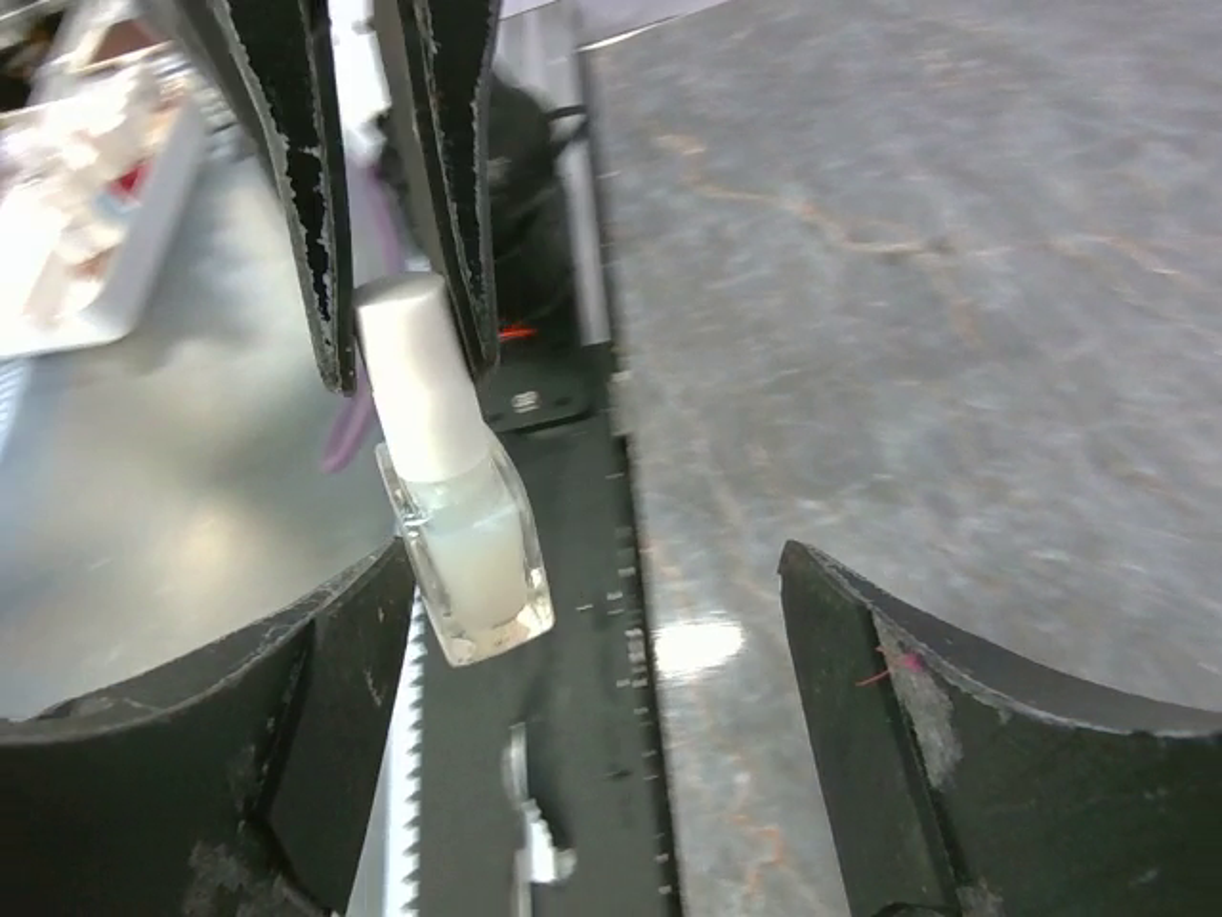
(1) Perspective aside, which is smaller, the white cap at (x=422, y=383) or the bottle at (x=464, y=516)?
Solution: the white cap
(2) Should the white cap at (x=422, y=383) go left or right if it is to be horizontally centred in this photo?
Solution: right
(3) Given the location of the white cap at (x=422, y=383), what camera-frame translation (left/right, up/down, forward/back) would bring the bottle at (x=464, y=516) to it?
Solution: left 0.5 cm, then up 2.0 cm, then back 0.7 cm
